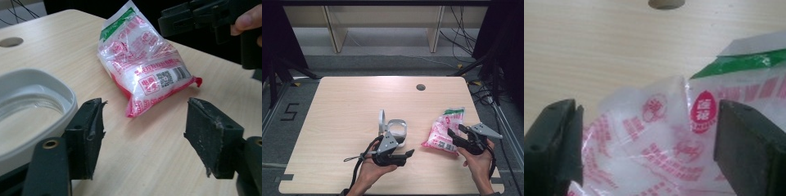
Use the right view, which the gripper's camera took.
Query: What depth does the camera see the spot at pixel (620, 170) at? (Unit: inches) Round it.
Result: Roughly 6 inches.
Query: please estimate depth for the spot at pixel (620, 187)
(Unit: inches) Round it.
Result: About 6 inches.
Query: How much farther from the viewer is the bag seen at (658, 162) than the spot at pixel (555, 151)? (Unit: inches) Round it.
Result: Roughly 4 inches.
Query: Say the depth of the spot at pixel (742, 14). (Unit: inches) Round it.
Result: Roughly 15 inches from the viewpoint.
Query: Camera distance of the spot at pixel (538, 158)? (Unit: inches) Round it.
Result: 3 inches from the camera.
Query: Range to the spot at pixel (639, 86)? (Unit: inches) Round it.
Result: The spot at pixel (639, 86) sits about 11 inches away.
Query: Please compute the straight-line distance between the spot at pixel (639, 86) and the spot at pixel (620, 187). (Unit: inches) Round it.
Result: Best guess: 6 inches.
